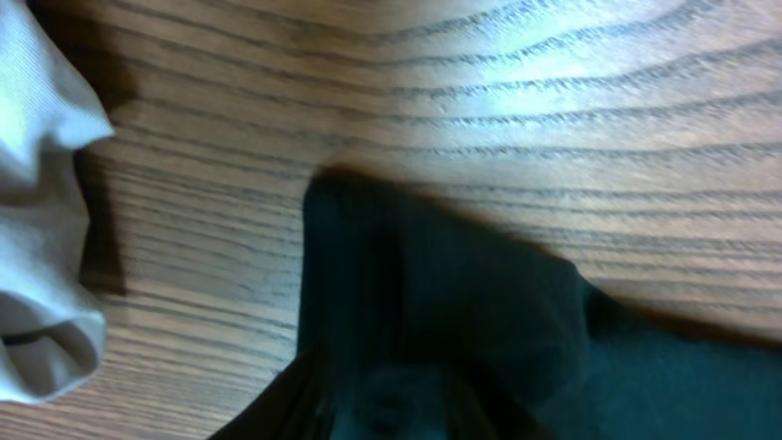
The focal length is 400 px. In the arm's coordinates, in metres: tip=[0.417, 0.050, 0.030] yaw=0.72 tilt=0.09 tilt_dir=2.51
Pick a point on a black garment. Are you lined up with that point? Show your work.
Black garment: pixel (466, 344)
Spot straight below the gripper: (391, 294)
Gap right in the picture ≈ 0.024 m
Gap up in the picture ≈ -0.015 m
Picture right, in the arm's axes = (cos(yaw), sin(yaw)) = (cos(0.72), sin(0.72)) = (0.752, 0.659)
Picture up, in the arm's axes = (-sin(yaw), cos(yaw)) = (-0.659, 0.752)
Move = gap right × picture right + gap up × picture up = 0.024 × (0.752, 0.659) + (-0.015) × (-0.659, 0.752) = (0.028, 0.005) m
Target = tip + move = (0.417, 0.050) + (0.028, 0.005) = (0.445, 0.055) m
Length of the move = √(0.028² + 0.005²) = 0.028 m
Lined up (within 0.02 m)? 0.028 ≥ 0.02, so no
